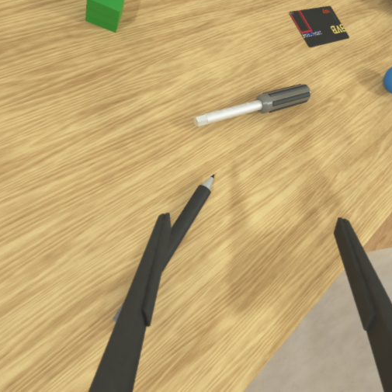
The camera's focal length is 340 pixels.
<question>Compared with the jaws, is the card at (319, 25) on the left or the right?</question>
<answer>right</answer>
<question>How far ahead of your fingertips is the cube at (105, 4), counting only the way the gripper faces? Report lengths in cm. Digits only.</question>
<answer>21.7</answer>
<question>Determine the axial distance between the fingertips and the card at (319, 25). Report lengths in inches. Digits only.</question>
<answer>15.0</answer>
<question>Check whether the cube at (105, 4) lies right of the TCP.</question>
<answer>no</answer>
